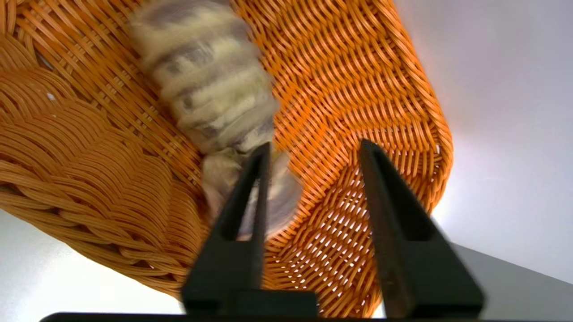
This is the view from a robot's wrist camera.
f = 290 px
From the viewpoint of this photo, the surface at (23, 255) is 16.2 centimeters away.
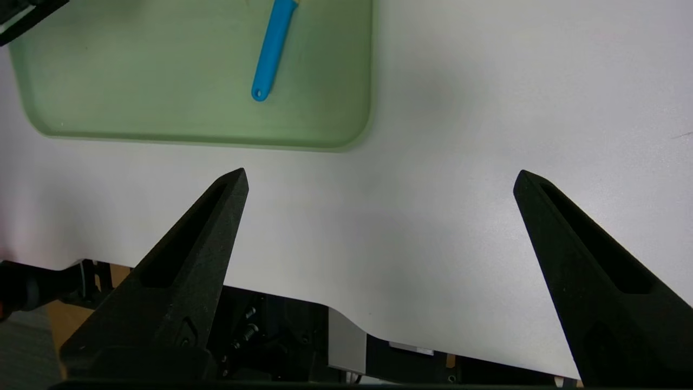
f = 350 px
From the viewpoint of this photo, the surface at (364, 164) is 28.0 centimeters away.
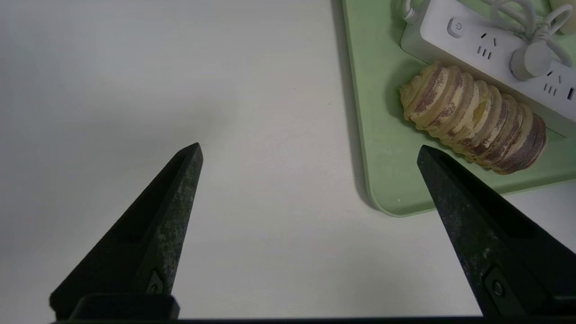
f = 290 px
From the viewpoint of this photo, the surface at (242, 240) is 25.9 centimeters away.
